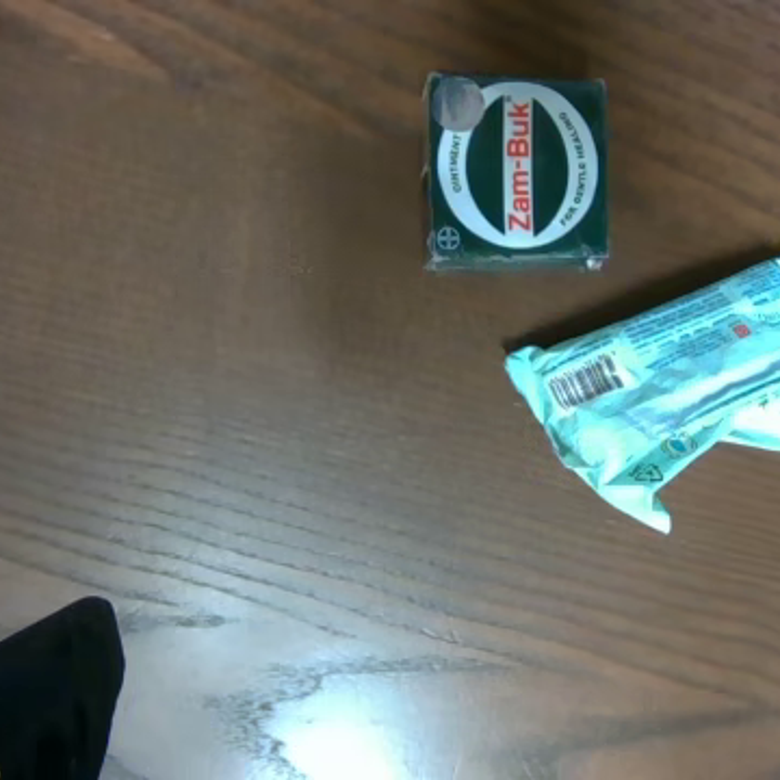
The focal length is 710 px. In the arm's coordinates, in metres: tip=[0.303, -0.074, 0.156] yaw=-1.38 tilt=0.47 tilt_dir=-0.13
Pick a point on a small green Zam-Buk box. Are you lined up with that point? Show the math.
Small green Zam-Buk box: pixel (518, 128)
Going straight down, the gripper lands at: (382, 478)
Offset right in the picture ~ 0.042 m
Offset up in the picture ~ 0.121 m
Picture right, in the arm's axes = (cos(yaw), sin(yaw)) = (cos(-1.38), sin(-1.38)) = (0.190, -0.982)
Picture up, in the arm's axes = (-sin(yaw), cos(yaw)) = (0.982, 0.190)
Move = offset right * picture right + offset up * picture up = 0.042 * (0.190, -0.982) + 0.121 * (0.982, 0.190) = (0.127, -0.018) m
Target = tip + move = (0.303, -0.074) + (0.127, -0.018) = (0.430, -0.092) m
Length of the move = sqrt(0.127**2 + (-0.018)**2) = 0.128 m
Lined up (within 0.02 m)? 0.128 >= 0.02, so no
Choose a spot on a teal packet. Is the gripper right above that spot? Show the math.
Teal packet: pixel (720, 369)
Going straight down, the gripper lands at: (382, 478)
Offset right in the picture ~ 0.112 m
Offset up in the picture ~ 0.041 m
Picture right, in the arm's axes = (cos(yaw), sin(yaw)) = (cos(-1.38), sin(-1.38)) = (0.190, -0.982)
Picture up, in the arm's axes = (-sin(yaw), cos(yaw)) = (0.982, 0.190)
Move = offset right * picture right + offset up * picture up = 0.112 * (0.190, -0.982) + 0.041 * (0.982, 0.190) = (0.062, -0.102) m
Target = tip + move = (0.303, -0.074) + (0.062, -0.102) = (0.365, -0.176) m
Length of the move = sqrt(0.062**2 + (-0.102)**2) = 0.119 m
Lined up (within 0.02 m)? 0.119 >= 0.02, so no
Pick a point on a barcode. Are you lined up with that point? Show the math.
Barcode: pixel (590, 380)
Going straight down, the gripper lands at: (382, 478)
Offset right in the picture ~ 0.069 m
Offset up in the picture ~ 0.037 m
Picture right, in the arm's axes = (cos(yaw), sin(yaw)) = (cos(-1.38), sin(-1.38)) = (0.190, -0.982)
Picture up, in the arm's axes = (-sin(yaw), cos(yaw)) = (0.982, 0.190)
Move = offset right * picture right + offset up * picture up = 0.069 * (0.190, -0.982) + 0.037 * (0.982, 0.190) = (0.049, -0.061) m
Target = tip + move = (0.303, -0.074) + (0.049, -0.061) = (0.352, -0.135) m
Length of the move = sqrt(0.049**2 + (-0.061)**2) = 0.078 m
Lined up (within 0.02 m)? 0.078 >= 0.02, so no
